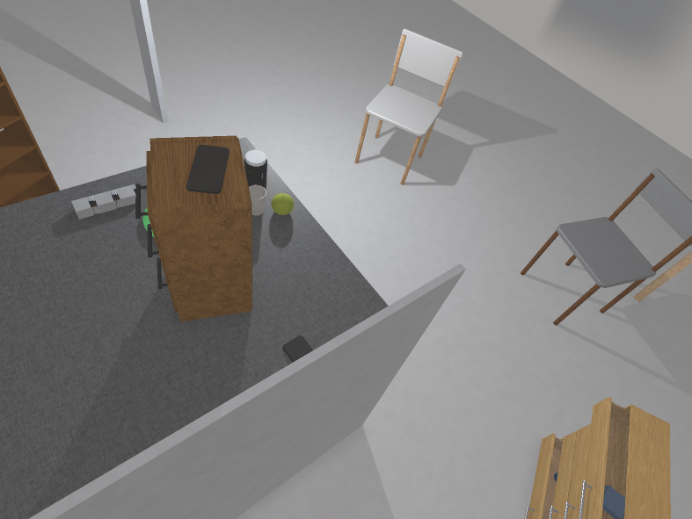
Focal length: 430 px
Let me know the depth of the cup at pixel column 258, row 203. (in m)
1.50 m
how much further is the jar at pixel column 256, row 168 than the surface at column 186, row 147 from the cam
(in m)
0.47 m
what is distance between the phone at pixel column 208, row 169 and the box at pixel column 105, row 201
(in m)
0.65 m
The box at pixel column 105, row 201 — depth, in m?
1.44 m
